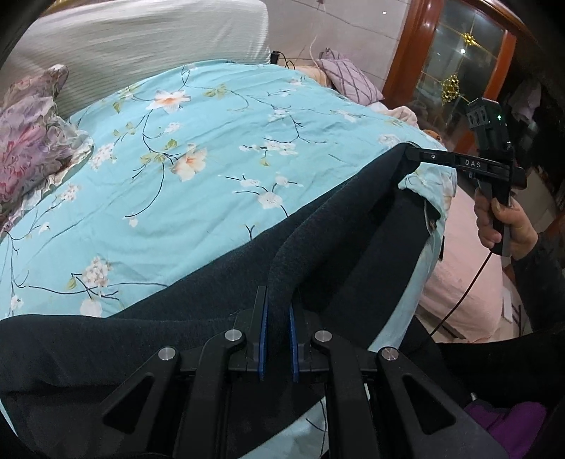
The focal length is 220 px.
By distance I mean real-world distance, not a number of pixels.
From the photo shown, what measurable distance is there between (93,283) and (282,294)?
227 millimetres

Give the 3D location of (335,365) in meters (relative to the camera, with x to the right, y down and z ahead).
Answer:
(0.019, 0.042, 0.061)

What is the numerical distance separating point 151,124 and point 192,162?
0.571 feet

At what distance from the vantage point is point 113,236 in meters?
0.214

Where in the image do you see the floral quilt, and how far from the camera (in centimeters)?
[198,141], 31.6 centimeters

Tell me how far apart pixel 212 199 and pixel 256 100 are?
317 millimetres

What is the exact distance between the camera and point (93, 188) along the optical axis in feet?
0.803

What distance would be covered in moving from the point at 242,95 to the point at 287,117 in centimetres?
14.5

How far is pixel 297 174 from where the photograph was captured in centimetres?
29.6

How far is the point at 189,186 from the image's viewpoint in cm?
26.6

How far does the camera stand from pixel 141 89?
1.174ft

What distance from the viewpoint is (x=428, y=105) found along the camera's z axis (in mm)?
1522

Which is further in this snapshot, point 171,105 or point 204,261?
point 171,105

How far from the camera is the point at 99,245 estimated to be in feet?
0.668

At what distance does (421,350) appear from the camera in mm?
293

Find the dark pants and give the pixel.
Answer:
(198, 317)

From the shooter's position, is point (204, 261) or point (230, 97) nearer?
point (204, 261)

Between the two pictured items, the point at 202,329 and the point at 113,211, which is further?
the point at 113,211

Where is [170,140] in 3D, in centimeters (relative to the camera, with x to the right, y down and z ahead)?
(-18.3, -16.4, 31.1)
